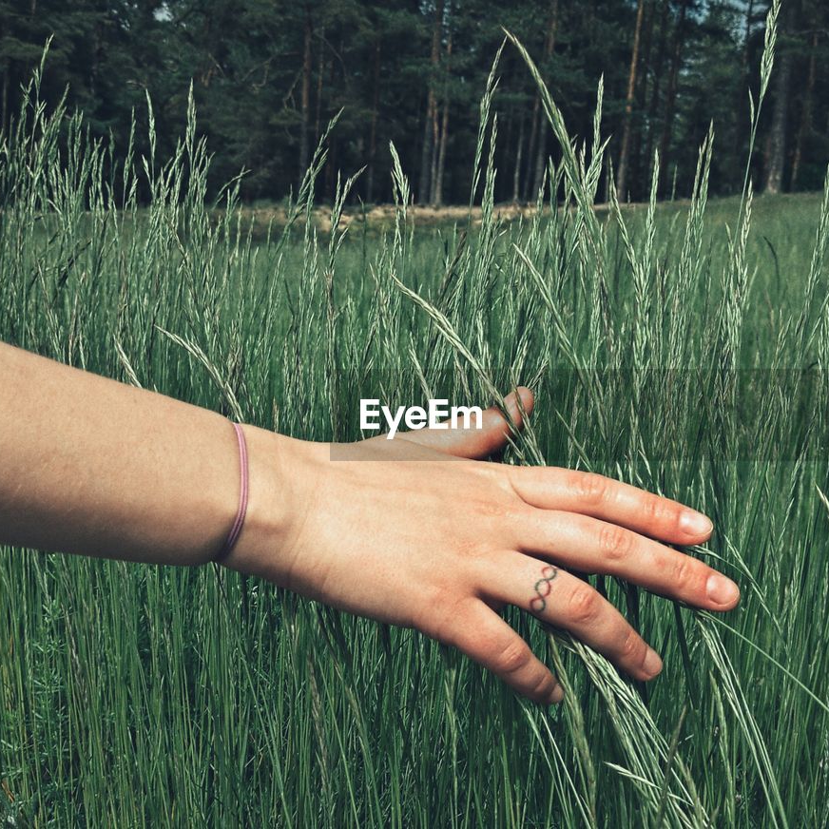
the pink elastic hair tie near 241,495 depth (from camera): 15.3 in
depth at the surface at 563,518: 15.6 in
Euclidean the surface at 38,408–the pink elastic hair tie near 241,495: 3.0 in
